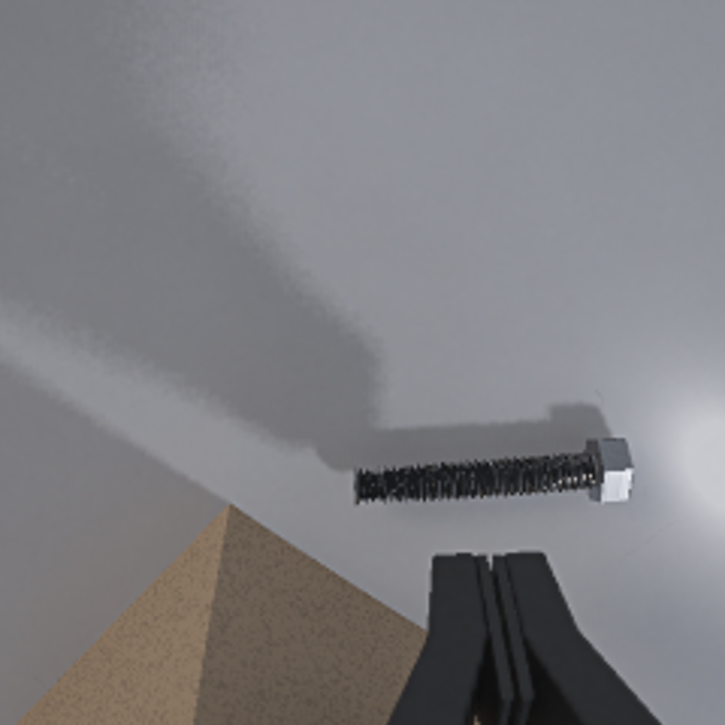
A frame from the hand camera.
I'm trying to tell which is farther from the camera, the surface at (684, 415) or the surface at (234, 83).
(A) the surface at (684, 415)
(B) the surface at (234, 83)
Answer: A
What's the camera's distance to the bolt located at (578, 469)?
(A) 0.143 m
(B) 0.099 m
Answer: A
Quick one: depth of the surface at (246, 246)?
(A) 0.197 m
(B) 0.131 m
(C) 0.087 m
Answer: B
